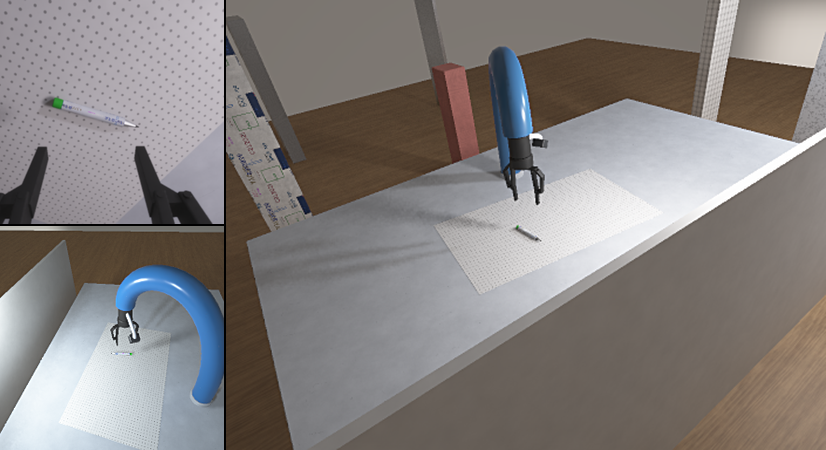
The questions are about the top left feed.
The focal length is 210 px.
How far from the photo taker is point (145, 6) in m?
0.21

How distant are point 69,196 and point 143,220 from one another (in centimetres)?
14.4

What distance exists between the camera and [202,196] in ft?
1.19

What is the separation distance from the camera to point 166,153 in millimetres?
310

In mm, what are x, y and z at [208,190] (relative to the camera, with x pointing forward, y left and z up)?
(356, -155, -126)

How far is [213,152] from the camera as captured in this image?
1.041 ft

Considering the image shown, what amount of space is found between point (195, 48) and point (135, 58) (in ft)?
0.21

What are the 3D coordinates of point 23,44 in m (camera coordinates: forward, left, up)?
(0.218, 0.094, 0.072)

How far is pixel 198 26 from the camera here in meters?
0.23

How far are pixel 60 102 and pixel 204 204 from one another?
0.999 feet

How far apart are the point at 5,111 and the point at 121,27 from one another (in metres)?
0.17

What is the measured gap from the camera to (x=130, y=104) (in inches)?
10.45

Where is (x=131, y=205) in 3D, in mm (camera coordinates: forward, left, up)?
(357, -32, -157)

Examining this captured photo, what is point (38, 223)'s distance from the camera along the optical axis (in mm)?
360

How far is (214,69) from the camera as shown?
25.5 cm

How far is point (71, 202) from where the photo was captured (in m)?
0.34
